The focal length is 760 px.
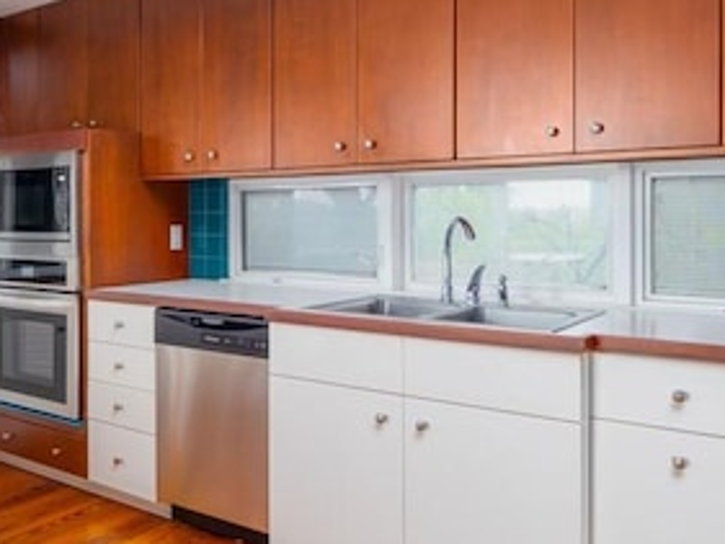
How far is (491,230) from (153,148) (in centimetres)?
148

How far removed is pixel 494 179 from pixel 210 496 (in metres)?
1.55

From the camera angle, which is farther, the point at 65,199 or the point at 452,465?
the point at 65,199

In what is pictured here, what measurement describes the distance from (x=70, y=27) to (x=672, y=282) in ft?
9.10

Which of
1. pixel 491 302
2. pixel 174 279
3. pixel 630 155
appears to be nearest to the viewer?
pixel 630 155

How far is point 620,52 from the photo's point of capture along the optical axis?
84.9 inches

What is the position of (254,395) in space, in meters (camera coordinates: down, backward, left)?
(0.42, -2.67, 0.39)

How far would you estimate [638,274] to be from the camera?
101 inches

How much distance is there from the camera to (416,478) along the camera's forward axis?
2.32 m

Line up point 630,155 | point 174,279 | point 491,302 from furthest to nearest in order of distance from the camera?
point 174,279
point 491,302
point 630,155

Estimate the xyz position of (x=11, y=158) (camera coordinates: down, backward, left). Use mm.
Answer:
(-523, -3286, 1619)

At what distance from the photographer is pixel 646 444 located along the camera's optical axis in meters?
2.02

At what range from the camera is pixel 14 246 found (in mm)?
3325

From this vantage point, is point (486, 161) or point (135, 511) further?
point (135, 511)

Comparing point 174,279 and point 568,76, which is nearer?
point 568,76

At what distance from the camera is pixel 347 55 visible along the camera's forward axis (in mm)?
2620

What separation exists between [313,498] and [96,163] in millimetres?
1610

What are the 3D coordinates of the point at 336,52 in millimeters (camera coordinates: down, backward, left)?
(-789, -2641, 100)

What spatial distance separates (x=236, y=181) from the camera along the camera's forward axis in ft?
11.1

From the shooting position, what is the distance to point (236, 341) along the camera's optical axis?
106 inches

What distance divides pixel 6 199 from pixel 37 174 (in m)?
0.27

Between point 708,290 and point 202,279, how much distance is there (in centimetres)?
206

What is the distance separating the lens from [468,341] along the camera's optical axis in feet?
7.19
